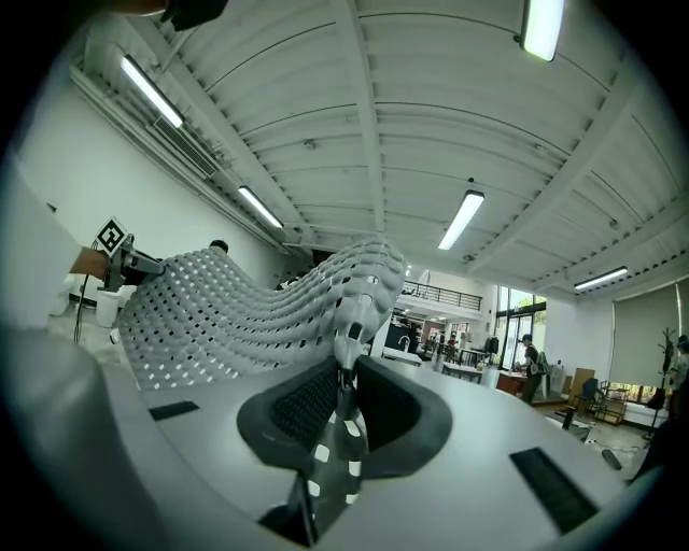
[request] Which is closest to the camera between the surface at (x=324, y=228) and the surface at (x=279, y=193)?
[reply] surface at (x=279, y=193)
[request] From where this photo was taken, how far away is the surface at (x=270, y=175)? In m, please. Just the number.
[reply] 2.05
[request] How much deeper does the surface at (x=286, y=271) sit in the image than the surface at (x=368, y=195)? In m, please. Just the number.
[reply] 2.56
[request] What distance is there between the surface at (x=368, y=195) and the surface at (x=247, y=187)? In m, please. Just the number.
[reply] 1.75
